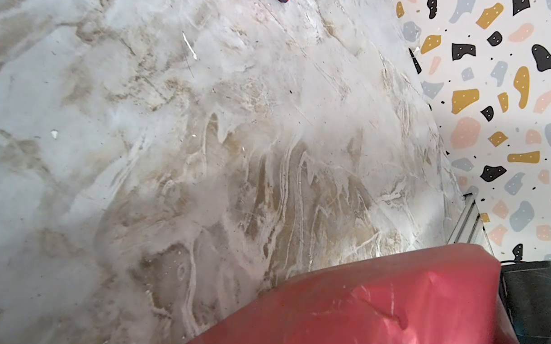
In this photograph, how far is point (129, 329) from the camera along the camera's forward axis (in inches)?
5.94

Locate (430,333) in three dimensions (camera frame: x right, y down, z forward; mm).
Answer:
(52, 50, 93)

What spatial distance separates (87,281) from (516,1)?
0.710 m

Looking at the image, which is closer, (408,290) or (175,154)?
(408,290)

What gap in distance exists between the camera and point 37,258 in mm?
139

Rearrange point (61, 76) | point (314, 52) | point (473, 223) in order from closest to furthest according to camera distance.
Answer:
point (61, 76) → point (314, 52) → point (473, 223)

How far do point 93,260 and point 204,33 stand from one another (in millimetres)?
172

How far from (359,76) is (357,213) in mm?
184

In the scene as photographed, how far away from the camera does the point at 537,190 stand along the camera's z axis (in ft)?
1.829

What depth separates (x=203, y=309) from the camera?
17.8 cm

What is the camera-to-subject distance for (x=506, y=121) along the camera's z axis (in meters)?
0.569

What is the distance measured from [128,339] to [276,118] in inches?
7.47

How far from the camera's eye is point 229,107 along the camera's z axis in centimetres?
24.1

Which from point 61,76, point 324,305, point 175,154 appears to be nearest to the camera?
point 324,305

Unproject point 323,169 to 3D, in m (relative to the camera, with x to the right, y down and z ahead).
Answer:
(0.048, 0.000, 0.298)

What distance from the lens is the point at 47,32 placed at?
17.4 centimetres

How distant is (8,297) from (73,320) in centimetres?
2.6

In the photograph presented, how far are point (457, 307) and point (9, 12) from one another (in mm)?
237

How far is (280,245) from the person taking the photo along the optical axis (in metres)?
0.233

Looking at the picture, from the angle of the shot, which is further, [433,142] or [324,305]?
[433,142]

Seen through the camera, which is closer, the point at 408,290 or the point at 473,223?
the point at 408,290

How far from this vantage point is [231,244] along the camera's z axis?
0.205 metres

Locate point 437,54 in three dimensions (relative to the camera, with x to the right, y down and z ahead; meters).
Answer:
(0.327, -0.216, 0.618)
